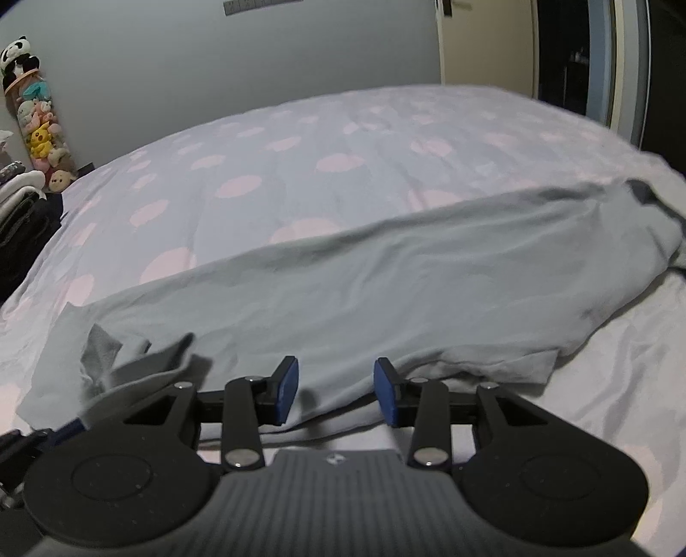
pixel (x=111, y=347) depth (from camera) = 18cm
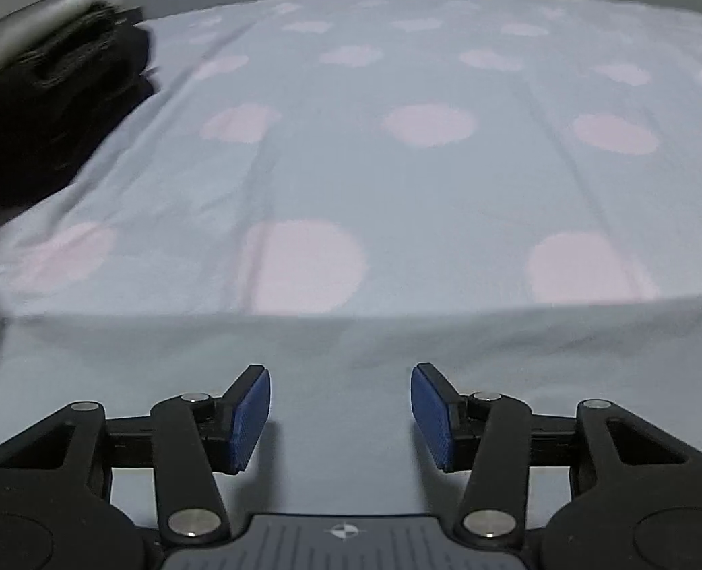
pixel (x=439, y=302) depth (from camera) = 22cm
